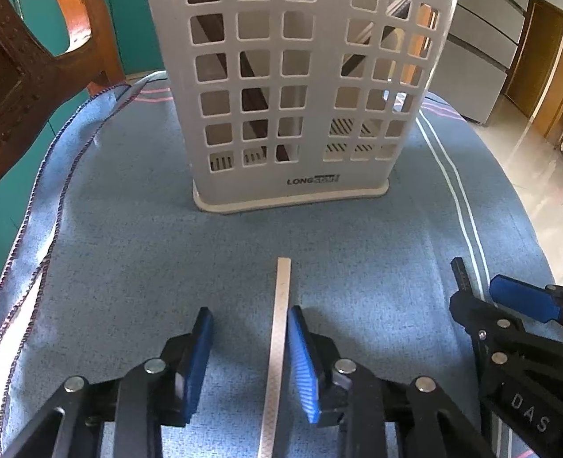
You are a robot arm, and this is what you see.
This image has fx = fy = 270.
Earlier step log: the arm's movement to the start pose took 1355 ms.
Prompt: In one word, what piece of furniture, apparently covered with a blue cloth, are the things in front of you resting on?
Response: Table.

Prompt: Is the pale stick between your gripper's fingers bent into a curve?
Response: No, the pale stick is straight.

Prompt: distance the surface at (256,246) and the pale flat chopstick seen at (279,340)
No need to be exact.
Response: 2 in

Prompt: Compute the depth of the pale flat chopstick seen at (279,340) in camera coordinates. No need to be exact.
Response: 5 in

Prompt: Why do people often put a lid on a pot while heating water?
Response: A lid traps heat, so the water boils faster.

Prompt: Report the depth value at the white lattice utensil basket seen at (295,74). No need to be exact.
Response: 4 in

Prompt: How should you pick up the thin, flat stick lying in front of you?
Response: Grip it gently by its sides.

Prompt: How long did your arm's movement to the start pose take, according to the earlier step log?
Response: It took 1355 ms.

